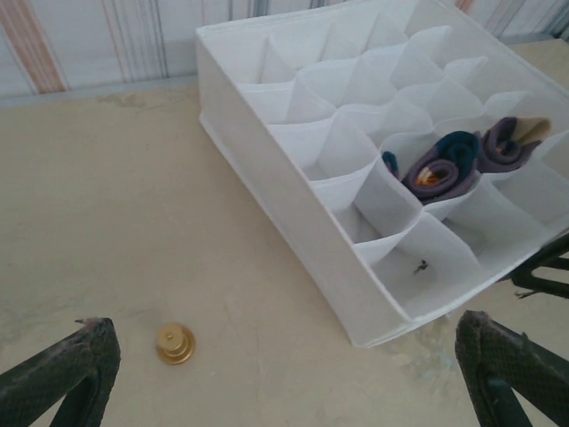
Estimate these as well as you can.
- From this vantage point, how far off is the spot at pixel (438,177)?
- It's 31.0 cm away.
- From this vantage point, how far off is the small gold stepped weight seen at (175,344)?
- It's 24.5 cm away.
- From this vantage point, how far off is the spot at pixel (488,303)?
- It's 35.0 cm away.
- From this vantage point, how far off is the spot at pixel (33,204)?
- It's 32.6 cm away.
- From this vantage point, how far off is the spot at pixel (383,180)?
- It's 30.7 cm away.
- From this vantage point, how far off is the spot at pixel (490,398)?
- It's 8.0 cm away.
